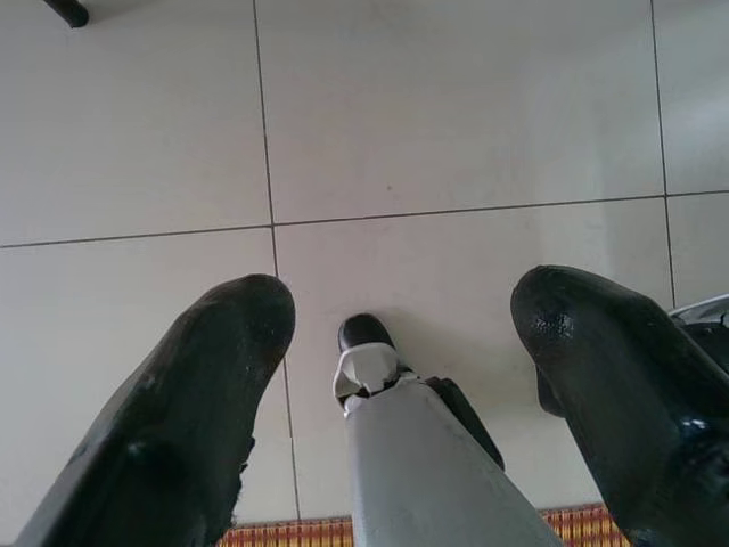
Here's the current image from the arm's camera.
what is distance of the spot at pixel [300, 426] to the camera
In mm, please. 650
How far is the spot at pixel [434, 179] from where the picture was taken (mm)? 651
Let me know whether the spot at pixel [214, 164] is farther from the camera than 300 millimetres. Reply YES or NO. YES
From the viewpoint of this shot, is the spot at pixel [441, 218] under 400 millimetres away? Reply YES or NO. NO
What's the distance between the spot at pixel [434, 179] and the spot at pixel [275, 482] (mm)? 483
